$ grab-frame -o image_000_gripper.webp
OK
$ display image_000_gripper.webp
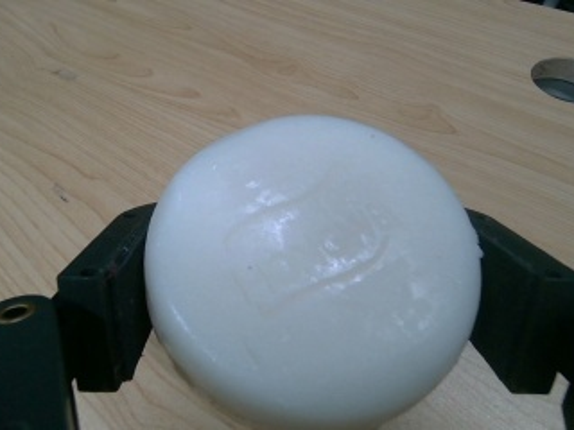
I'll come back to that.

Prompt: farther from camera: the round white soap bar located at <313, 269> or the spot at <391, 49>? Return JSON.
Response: {"value": "spot at <391, 49>"}

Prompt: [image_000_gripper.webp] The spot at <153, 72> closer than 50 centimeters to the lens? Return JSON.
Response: {"value": true}

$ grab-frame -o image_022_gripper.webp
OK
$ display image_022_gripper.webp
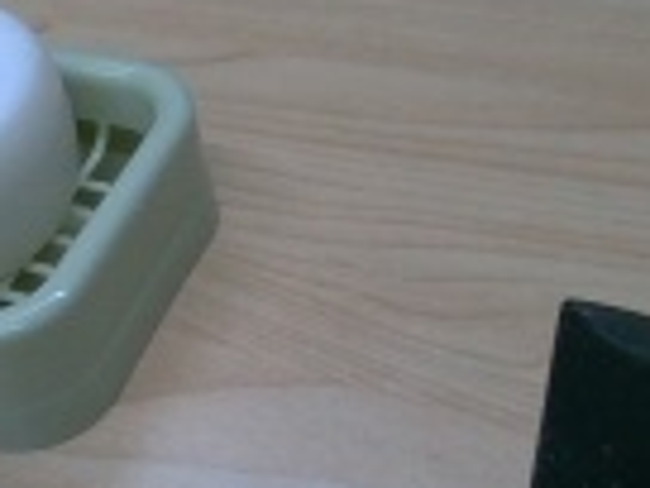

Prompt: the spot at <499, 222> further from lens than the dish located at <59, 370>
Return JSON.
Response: {"value": true}

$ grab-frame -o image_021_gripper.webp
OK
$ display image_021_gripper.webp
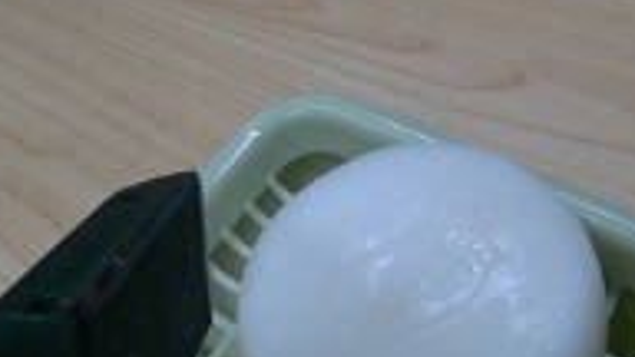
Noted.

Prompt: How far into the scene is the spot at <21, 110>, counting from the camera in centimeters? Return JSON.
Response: {"value_cm": 25.9}

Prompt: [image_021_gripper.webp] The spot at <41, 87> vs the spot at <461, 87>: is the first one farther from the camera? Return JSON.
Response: {"value": true}

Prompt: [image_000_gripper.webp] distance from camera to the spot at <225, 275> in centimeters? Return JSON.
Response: {"value_cm": 6.7}

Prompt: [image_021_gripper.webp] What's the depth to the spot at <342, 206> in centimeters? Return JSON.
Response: {"value_cm": 13.3}

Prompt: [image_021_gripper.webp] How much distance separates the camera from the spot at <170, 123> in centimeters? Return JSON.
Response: {"value_cm": 23.6}

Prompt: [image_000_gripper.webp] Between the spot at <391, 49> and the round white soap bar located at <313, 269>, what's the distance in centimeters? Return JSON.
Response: {"value_cm": 27.9}

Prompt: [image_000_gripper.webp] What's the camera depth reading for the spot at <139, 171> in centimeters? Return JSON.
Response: {"value_cm": 23.8}

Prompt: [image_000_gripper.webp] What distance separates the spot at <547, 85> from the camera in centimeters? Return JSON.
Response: {"value_cm": 29.1}

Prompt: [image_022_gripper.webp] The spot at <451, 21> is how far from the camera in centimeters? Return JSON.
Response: {"value_cm": 28.8}

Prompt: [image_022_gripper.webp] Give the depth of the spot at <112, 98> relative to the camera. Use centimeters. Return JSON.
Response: {"value_cm": 23.0}

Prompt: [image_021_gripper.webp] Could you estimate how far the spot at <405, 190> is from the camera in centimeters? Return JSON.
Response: {"value_cm": 13.1}

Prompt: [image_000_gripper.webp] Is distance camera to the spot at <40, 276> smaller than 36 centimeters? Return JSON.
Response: {"value": true}

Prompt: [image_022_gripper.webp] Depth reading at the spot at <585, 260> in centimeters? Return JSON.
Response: {"value_cm": 22.6}

